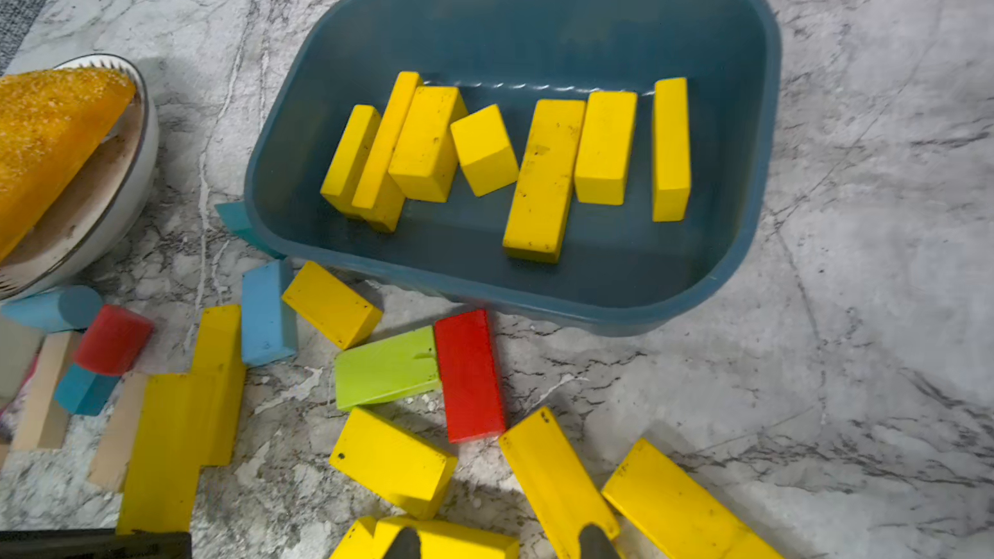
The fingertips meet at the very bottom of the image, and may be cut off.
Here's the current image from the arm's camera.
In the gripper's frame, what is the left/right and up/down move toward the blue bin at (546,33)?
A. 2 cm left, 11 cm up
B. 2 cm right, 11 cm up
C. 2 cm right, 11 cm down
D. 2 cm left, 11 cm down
B. 2 cm right, 11 cm up
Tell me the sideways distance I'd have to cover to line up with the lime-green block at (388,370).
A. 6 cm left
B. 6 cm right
A. 6 cm left
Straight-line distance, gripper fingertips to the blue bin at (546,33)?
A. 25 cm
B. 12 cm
A. 25 cm
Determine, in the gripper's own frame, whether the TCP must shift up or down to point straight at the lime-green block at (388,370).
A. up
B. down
B. down
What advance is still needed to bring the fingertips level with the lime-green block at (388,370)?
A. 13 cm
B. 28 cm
A. 13 cm
